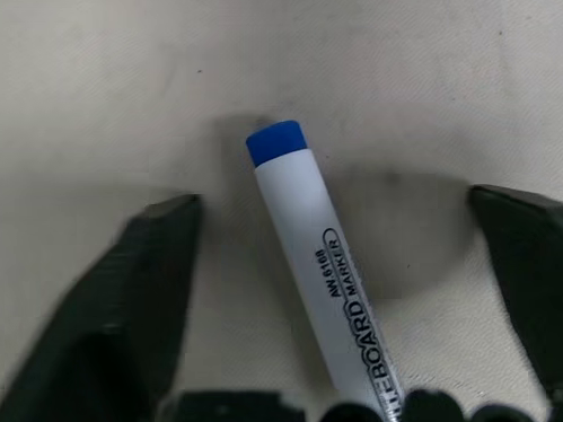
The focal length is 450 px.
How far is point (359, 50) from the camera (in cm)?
11.3
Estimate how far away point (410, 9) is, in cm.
11.5
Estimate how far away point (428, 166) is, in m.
0.109
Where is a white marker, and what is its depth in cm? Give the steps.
Pixel: (299, 211)
Endpoints: (298, 288), (355, 267)
Apparent size = √((355 − 298)² + (288 − 267)²) = 61 px
Physical size ≈ 1.3 cm
Depth = focal length × physical size / apparent size = 450 × 1.3 / 61 = 9.6 cm
